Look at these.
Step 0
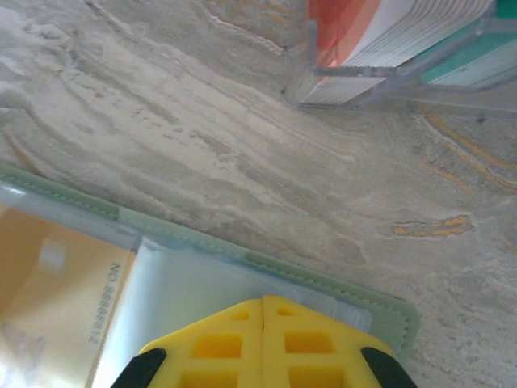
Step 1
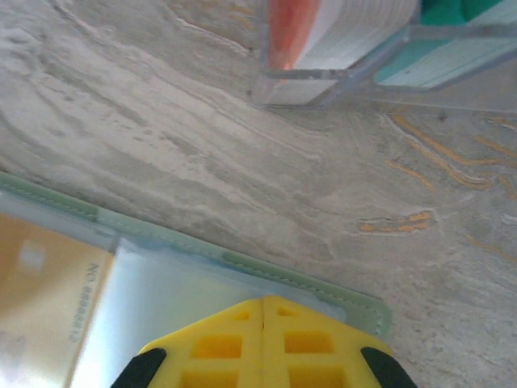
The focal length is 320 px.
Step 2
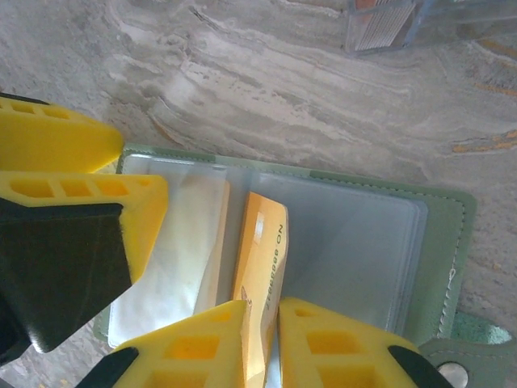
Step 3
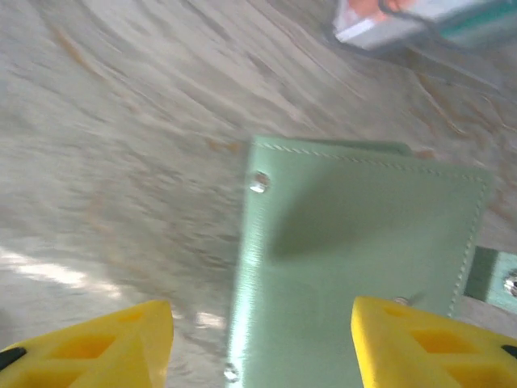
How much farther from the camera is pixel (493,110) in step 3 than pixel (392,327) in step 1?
4.0 centimeters
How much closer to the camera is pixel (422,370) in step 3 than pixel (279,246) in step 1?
4.8 centimeters
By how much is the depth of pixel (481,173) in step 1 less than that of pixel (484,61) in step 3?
4.0 centimeters
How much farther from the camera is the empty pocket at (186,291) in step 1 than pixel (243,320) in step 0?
2.2 centimeters
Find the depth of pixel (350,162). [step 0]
10.0 centimeters
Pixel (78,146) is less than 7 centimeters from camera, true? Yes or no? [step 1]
No
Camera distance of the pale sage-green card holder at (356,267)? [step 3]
10.8 centimeters
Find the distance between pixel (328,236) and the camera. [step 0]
10.1 centimeters
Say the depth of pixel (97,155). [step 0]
10.7 centimeters
